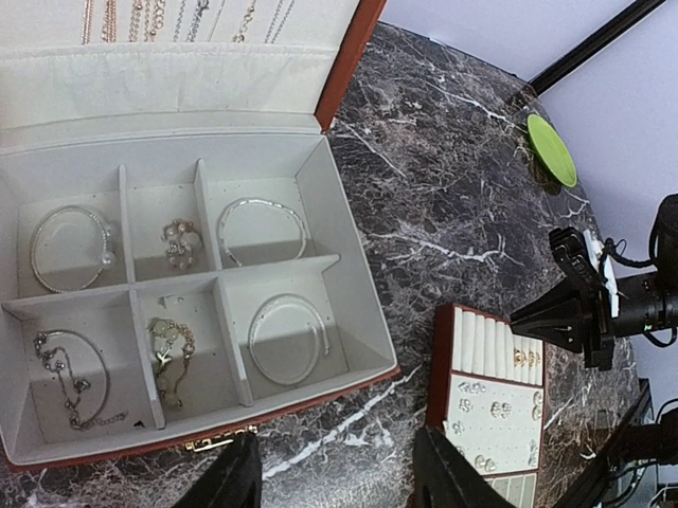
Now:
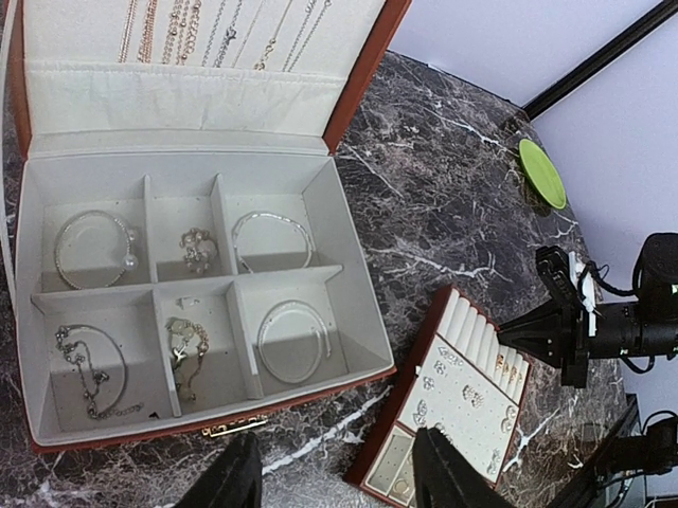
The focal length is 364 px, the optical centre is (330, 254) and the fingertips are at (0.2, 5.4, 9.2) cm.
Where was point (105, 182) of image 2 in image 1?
[78, 175]
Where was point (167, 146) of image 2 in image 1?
[142, 132]
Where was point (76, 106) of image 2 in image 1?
[41, 95]
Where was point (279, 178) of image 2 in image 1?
[268, 160]
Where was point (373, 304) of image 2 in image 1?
[373, 296]
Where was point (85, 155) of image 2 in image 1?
[52, 147]
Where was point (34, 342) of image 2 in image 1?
[8, 352]
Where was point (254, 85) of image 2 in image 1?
[233, 59]
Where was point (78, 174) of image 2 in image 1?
[49, 168]
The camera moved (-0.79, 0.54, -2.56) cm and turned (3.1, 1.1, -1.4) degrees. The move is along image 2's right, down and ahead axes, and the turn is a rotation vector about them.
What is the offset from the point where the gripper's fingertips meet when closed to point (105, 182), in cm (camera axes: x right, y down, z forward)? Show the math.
In image 1: (78, 175)
Lens distortion: too large to triangulate
Estimated depth: about 21.8 cm
Right of the camera: about -15.7 cm
Down from the camera: about -5.1 cm
Offset = (right, down, depth) - fingertips = (-15.7, -5.1, 21.8) - (0.2, 5.4, 9.2) = (-15.9, -10.5, 12.6) cm
If I closed now, would that point be between the fingertips? no
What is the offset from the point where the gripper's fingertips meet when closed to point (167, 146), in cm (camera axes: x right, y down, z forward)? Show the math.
In image 1: (142, 132)
Lens distortion: too large to triangulate
Estimated depth: about 21.6 cm
Right of the camera: about -10.7 cm
Down from the camera: about -7.1 cm
Offset = (right, down, depth) - fingertips = (-10.7, -7.1, 21.6) - (0.2, 5.4, 9.2) = (-10.9, -12.5, 12.4) cm
If I closed now, would that point be between the fingertips? no
